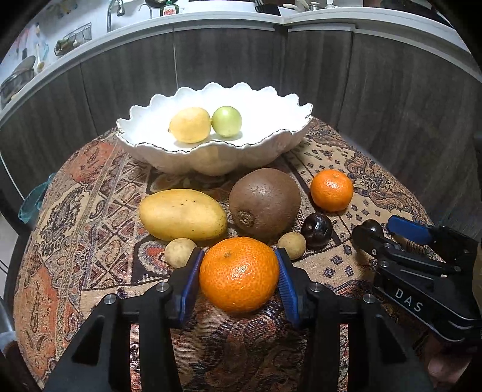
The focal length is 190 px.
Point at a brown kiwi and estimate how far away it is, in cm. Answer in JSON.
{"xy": [265, 200], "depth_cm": 13.3}
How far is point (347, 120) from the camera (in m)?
0.407
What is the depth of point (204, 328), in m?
0.103
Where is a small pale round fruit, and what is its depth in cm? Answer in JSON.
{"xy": [178, 251], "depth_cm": 12.3}
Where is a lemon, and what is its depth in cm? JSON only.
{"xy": [189, 125], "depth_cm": 22.6}
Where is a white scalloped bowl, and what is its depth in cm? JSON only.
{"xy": [275, 121], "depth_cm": 28.7}
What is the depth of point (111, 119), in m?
0.581
